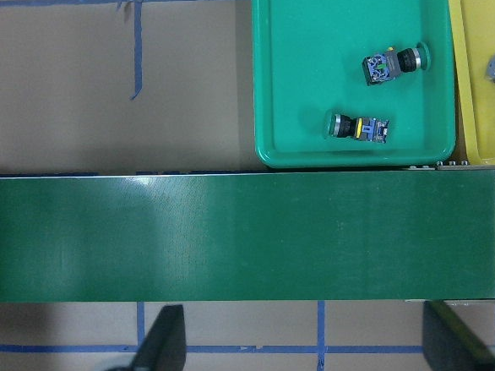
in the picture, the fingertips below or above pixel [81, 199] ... below
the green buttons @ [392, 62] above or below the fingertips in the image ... above
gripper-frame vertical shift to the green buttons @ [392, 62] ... up 155 millimetres
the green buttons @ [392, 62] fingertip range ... 406 millimetres
